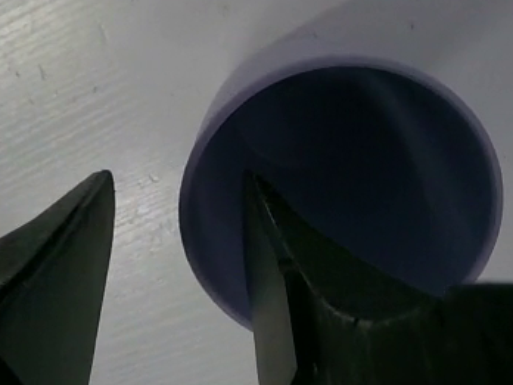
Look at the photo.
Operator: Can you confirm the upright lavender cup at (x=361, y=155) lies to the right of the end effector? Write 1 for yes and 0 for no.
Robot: 1
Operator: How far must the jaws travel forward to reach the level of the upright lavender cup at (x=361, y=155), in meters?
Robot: 0.044
